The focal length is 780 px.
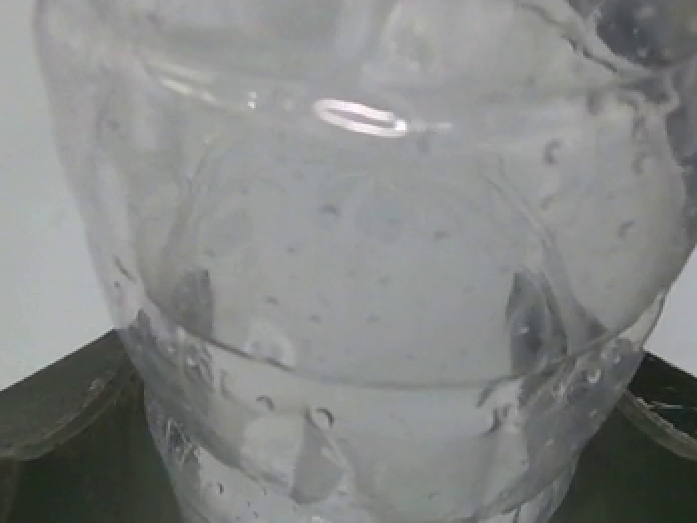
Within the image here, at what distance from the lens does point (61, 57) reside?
14.53 inches

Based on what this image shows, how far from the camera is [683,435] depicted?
7.7cm

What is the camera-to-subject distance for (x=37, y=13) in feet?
1.267

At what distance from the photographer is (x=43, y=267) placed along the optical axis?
35.8cm

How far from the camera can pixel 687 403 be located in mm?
87

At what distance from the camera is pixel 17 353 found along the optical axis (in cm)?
35.1

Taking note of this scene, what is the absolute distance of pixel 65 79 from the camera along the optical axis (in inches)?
14.43
